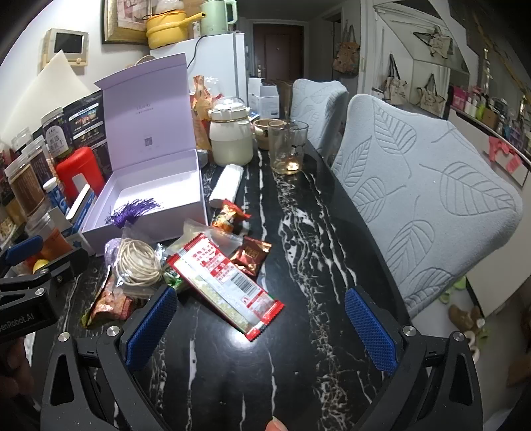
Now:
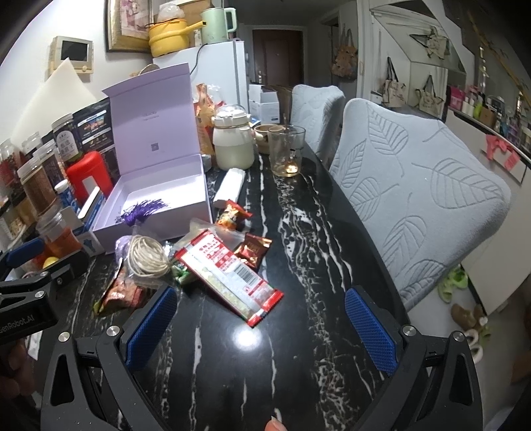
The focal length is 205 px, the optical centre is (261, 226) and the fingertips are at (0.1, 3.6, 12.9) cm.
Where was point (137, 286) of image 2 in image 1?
[126, 297]
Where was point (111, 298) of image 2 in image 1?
[99, 310]
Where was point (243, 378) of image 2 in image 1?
[241, 394]
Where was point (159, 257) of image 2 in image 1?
[151, 263]
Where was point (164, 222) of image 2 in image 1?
[157, 223]
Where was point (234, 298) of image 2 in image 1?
[231, 310]
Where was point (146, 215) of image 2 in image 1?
[137, 216]
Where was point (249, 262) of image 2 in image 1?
[247, 269]
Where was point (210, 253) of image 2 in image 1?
[205, 259]
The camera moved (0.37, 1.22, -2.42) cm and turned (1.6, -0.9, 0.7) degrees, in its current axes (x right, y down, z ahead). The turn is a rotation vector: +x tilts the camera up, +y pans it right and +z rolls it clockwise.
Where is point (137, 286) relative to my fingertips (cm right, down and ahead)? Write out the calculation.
In image 1: (126, 297)
Lens distortion: too large to triangulate
Depth by eye: about 20.2 cm
Right of the camera: about -14.6 cm
Down from the camera: about 7.2 cm
Offset = (right, down, depth) - fingertips = (-14.6, 7.2, 20.2) - (0.1, 3.6, 12.9) = (-14.7, 3.6, 7.3) cm
Between the fingers? no
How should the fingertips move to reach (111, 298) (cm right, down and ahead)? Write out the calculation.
In image 1: (99, 310)
Lens distortion: too large to triangulate
Depth by eye: about 17.1 cm
Right of the camera: about -16.6 cm
Down from the camera: about 8.0 cm
Offset = (right, down, depth) - fingertips = (-16.6, 8.0, 17.1) - (0.1, 3.6, 12.9) = (-16.7, 4.4, 4.2) cm
Between the fingers? no
